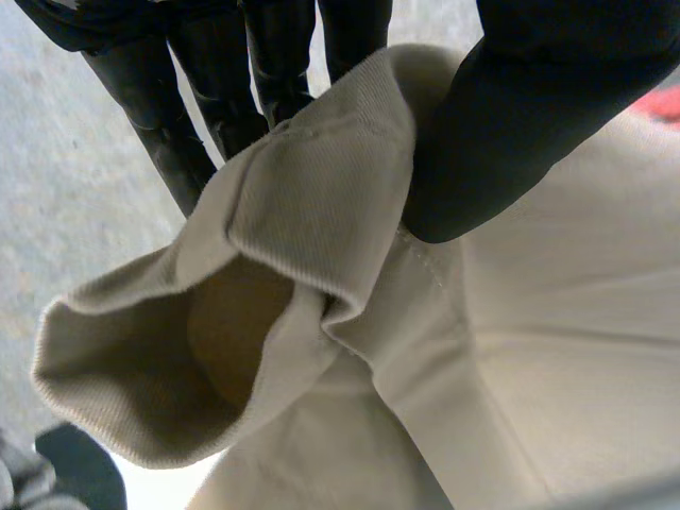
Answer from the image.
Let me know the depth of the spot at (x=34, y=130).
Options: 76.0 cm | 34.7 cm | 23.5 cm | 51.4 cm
51.4 cm
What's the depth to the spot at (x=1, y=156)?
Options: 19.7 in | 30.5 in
19.7 in
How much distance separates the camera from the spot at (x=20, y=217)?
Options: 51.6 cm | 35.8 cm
51.6 cm
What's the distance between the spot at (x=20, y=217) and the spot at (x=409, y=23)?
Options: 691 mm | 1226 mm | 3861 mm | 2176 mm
691 mm
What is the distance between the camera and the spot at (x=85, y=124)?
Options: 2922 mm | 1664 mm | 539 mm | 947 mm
539 mm
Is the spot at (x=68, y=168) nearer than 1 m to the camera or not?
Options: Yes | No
Yes
